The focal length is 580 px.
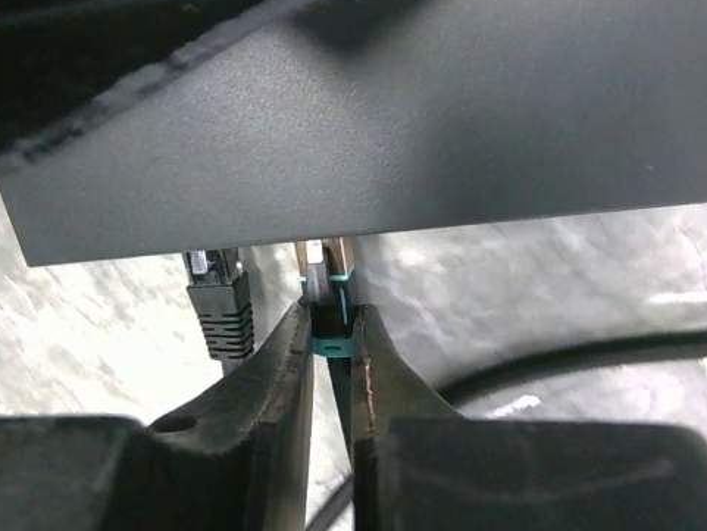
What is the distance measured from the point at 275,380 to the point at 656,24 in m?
0.086

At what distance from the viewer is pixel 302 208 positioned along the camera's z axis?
0.118 metres

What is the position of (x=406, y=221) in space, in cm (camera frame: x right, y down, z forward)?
(1.1, -0.9, 11.5)

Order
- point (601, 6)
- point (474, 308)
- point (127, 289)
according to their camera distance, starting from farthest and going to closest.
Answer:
point (127, 289) > point (474, 308) > point (601, 6)

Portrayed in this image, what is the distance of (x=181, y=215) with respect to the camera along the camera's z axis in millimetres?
125

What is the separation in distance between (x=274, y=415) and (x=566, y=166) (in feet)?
0.221

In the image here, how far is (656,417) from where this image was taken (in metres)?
0.147

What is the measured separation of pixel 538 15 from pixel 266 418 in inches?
3.14

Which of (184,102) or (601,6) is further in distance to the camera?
(184,102)

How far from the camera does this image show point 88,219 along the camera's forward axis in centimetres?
13.1

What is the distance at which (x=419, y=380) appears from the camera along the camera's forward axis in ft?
0.306

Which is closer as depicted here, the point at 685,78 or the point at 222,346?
the point at 685,78

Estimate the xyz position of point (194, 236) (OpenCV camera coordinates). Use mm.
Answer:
(-35, -6, 126)

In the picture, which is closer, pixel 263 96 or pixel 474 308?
pixel 263 96

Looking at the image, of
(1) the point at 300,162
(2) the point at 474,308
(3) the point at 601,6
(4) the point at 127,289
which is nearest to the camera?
(3) the point at 601,6

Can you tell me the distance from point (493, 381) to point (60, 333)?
0.130 m

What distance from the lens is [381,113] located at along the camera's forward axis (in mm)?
108

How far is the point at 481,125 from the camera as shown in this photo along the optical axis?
10.5 centimetres

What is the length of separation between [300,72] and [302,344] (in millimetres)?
55

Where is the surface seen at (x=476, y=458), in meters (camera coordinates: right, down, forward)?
(0.007, 0.011, 0.033)

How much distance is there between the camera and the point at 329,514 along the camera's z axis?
0.179m

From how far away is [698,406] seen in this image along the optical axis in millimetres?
143

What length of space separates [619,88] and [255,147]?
0.068 m
